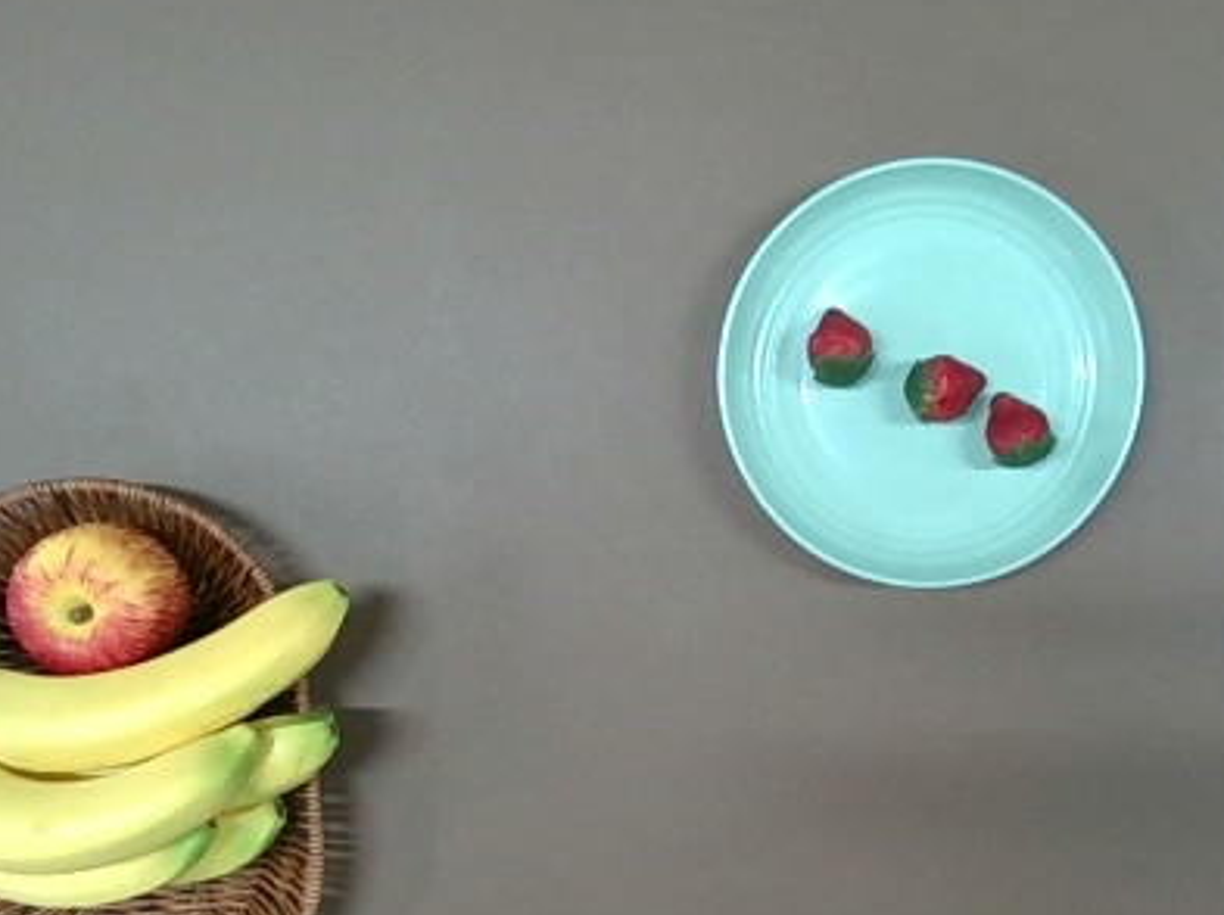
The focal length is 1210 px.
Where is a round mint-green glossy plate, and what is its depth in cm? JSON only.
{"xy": [948, 253], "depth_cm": 57.5}
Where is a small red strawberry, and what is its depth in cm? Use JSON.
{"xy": [942, 387], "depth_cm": 55.3}
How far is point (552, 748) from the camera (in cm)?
60.9
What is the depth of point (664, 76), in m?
0.573
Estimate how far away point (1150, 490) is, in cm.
59.1
